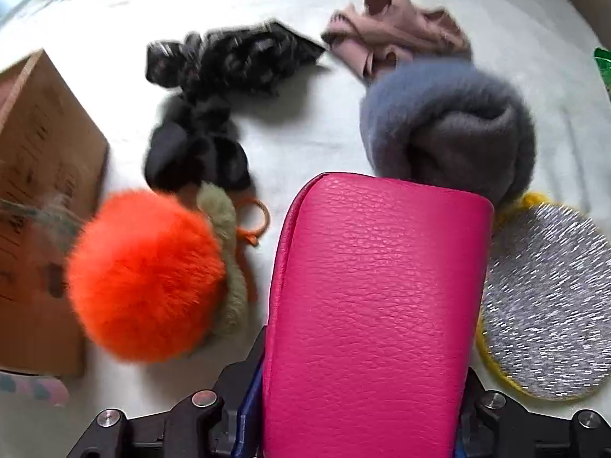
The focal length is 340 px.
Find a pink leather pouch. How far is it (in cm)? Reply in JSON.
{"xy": [381, 264], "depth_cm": 8.2}
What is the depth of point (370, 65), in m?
0.189
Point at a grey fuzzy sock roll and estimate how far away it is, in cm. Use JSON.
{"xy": [436, 121], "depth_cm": 11.7}
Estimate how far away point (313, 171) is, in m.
0.168
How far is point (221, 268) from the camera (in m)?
0.117
